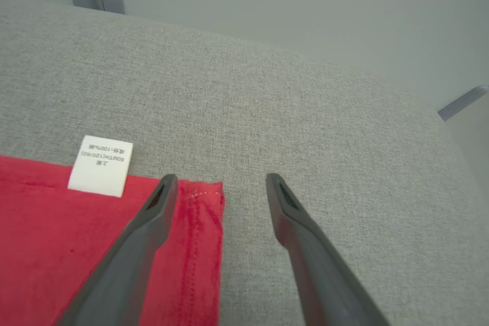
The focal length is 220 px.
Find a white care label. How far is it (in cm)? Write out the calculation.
Location: (100, 165)
Endpoints: (95, 193), (105, 138)
Apparent span = √((105 - 95)² + (193 - 138)²) = 56 px
Physical span ≈ 3.1 cm
Distance from the camera = focal length × physical span / apparent span = 220 × 3.1 / 56 = 12.2 cm
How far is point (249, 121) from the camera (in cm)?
17.3
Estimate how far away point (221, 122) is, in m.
0.166
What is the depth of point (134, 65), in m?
0.176
